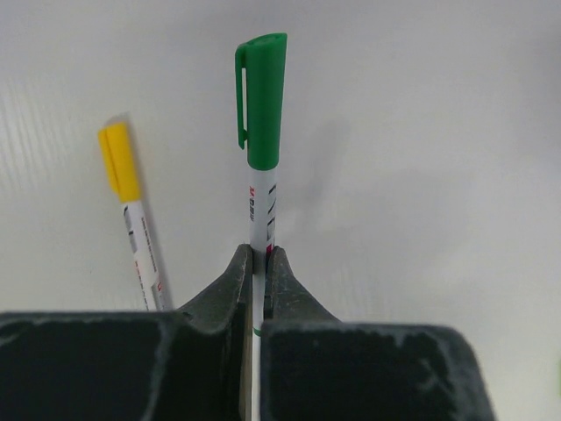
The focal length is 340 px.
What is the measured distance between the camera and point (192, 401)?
4.4 centimetres

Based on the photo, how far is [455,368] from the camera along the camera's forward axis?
0.103ft

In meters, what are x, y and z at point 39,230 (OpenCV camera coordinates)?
(-0.127, 0.009, 0.179)

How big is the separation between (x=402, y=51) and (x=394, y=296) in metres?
0.16

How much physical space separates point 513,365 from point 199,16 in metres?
0.33

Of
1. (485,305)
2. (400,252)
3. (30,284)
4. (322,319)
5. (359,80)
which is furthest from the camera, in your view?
(485,305)

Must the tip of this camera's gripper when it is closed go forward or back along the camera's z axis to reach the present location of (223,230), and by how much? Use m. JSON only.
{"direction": "forward", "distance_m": 0.051}

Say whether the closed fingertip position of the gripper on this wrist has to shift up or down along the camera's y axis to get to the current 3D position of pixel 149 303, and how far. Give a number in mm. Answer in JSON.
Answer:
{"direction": "down", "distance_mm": 32}

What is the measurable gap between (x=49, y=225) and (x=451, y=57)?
26.0cm

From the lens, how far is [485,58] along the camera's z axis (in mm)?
226

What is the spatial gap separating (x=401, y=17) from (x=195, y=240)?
0.18 meters

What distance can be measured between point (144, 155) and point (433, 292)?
0.680 ft

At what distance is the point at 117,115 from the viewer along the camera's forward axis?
181 millimetres

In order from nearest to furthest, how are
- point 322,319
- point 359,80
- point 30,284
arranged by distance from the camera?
point 322,319, point 30,284, point 359,80

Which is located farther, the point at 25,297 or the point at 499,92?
the point at 499,92

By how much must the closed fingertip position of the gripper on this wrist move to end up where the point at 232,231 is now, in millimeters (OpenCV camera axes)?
(-29, -8, 52)

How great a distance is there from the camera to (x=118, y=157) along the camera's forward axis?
17.6 cm

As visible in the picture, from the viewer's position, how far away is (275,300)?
0.09 meters

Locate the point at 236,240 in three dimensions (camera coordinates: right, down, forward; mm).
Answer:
(-26, 16, 203)

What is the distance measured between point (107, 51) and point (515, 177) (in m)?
0.27

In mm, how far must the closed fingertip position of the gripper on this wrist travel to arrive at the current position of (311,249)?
68

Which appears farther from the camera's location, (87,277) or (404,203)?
(404,203)

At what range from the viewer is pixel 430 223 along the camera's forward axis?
0.23m

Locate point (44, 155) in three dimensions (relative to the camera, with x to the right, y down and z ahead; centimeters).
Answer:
(-12.2, -3.0, 17.6)

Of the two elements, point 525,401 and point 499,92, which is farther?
point 525,401

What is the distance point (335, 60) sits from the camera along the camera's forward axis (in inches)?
8.02

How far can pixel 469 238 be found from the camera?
0.24 meters
